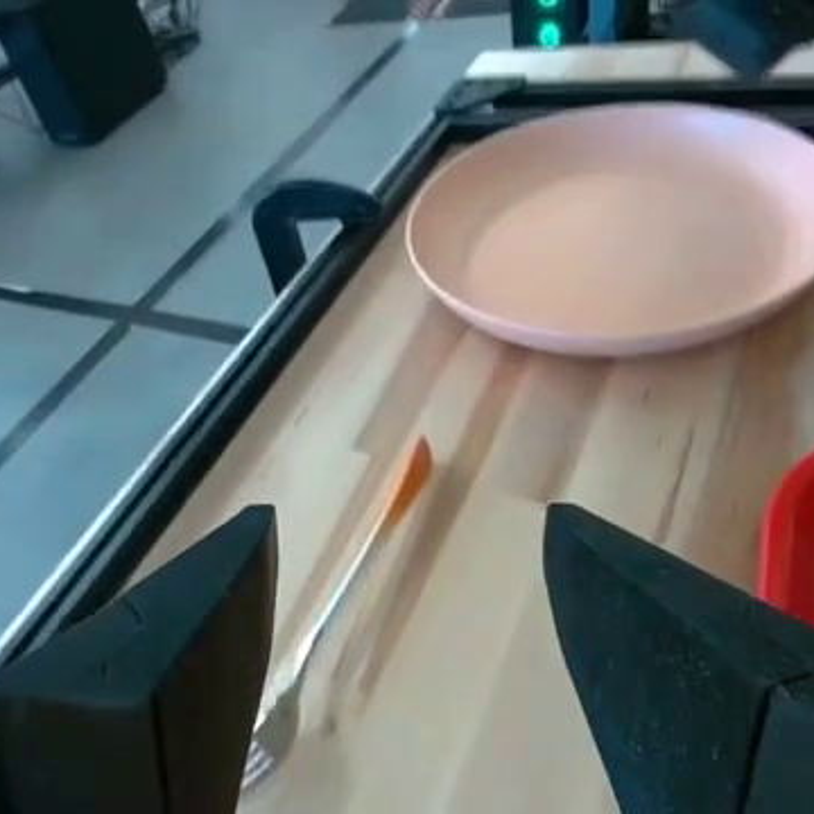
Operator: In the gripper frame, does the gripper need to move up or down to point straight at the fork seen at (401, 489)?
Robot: down
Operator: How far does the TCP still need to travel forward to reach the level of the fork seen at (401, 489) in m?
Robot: 0.222 meters
